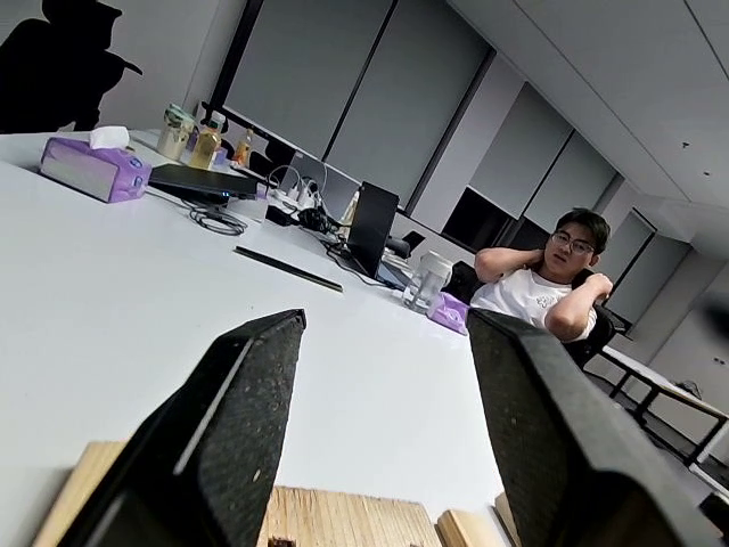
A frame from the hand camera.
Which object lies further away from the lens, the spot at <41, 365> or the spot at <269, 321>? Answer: spot at <41, 365>
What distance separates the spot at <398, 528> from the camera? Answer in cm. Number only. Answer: 22.3
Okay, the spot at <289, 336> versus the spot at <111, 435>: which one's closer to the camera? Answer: spot at <289, 336>
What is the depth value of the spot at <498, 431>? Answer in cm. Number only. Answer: 8.0
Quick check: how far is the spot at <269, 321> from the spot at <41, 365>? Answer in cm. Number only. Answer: 24.2
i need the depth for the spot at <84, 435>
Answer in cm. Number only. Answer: 19.9
